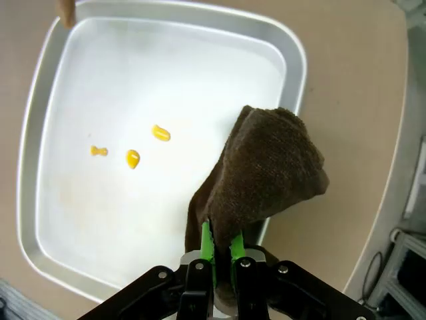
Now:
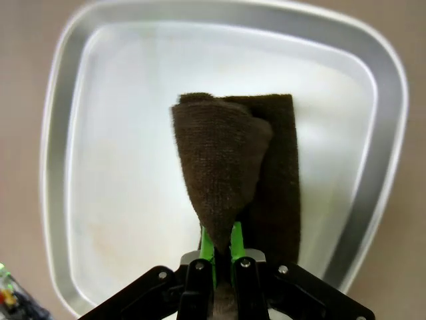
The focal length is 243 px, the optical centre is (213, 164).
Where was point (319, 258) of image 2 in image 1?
hidden
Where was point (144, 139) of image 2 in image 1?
[113, 104]
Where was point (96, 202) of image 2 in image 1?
[67, 158]
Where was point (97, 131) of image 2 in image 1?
[74, 99]
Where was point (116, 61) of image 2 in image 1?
[95, 46]
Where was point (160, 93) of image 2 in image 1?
[127, 70]
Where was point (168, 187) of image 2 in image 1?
[129, 139]
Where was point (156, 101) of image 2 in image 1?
[123, 75]
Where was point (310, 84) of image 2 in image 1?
[235, 64]
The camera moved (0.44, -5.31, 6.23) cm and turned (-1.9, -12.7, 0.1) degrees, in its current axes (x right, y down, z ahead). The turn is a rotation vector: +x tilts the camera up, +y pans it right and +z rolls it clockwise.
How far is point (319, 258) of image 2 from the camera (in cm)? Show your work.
Match in image 1: hidden, so can't triangulate
Depth by eye ≈ 17.1 cm
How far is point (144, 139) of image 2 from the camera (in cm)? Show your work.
Match in image 1: (113, 104)
Lens distortion: too large to triangulate
Depth by eye ≈ 19.8 cm
